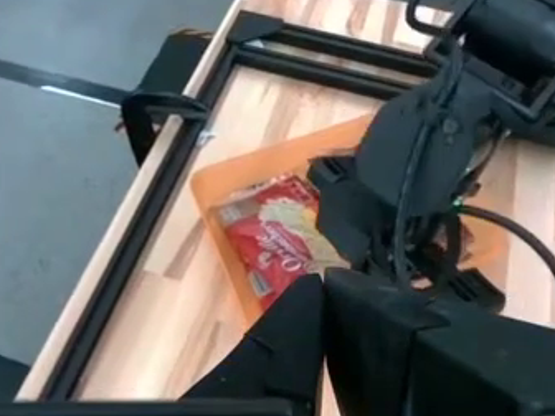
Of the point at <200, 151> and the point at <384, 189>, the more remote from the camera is the point at <200, 151>.
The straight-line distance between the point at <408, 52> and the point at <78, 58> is one hundred thirty-three centimetres.
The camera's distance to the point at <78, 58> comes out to one hundred sixty-nine centimetres.
